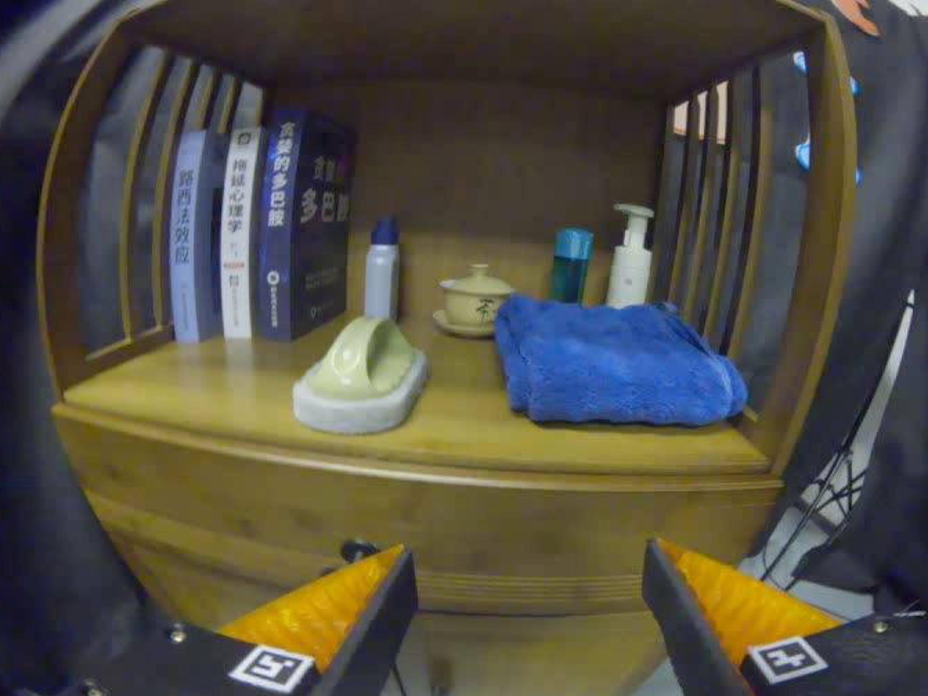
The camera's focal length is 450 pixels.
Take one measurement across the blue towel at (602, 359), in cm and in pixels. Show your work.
True size ≈ 17.1 cm
Opposite edges: (501, 356), (731, 363)
Size in the image = √((731 - 501)² + (363 - 356)²) = 230 px
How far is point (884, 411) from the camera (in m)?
0.895
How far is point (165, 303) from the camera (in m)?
0.347
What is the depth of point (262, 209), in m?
0.355
